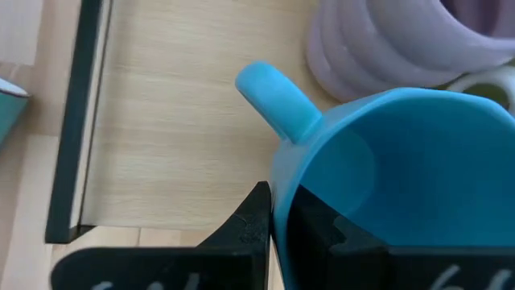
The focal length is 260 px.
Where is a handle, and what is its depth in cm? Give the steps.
Position in the image: (277, 101)
Edge pixels: (261, 116), (295, 84)
Size in the image = sqrt((295 - 261)^2 + (116 - 84)^2) = 47 px
Real size ≈ 1.5 cm
Distance from the camera = focal length * real size / size in the image = 260 * 1.5 / 47 = 8.3 cm
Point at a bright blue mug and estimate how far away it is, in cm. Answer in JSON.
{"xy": [402, 168], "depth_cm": 13.4}
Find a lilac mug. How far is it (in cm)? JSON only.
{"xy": [386, 40], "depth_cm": 12.2}
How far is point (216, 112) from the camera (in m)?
0.190
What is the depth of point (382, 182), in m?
0.144
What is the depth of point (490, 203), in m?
0.103
